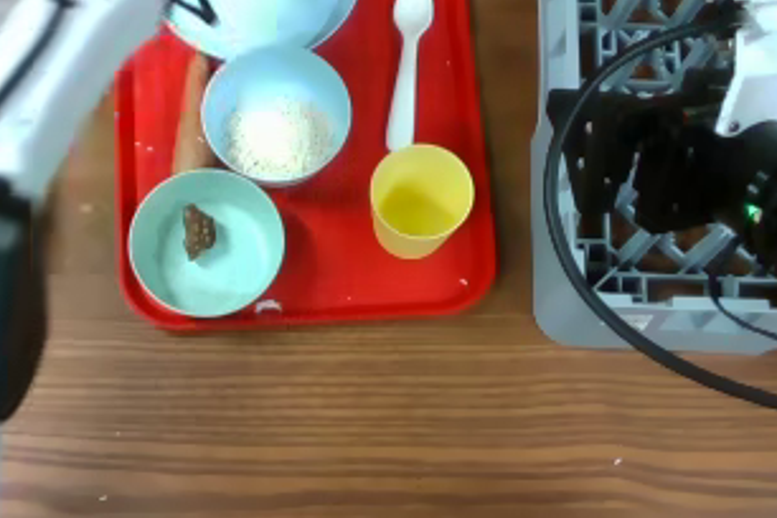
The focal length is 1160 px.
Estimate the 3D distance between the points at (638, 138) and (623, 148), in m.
0.009
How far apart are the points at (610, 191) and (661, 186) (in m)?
0.032
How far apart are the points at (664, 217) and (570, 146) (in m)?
0.068
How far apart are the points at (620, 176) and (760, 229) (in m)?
0.073
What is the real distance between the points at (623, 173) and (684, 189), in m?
0.031
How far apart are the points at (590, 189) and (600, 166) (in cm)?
1.6
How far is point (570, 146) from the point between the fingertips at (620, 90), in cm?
6.7
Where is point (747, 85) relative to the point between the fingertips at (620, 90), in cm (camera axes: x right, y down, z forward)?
6.3, 0.0, -2.5
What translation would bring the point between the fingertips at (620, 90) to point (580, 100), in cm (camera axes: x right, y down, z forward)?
-3.9, 1.3, -5.9
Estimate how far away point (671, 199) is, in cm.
58.7
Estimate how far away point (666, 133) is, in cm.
56.7
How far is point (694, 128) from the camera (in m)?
0.567
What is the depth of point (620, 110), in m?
0.570
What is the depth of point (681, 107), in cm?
57.4
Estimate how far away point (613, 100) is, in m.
0.578
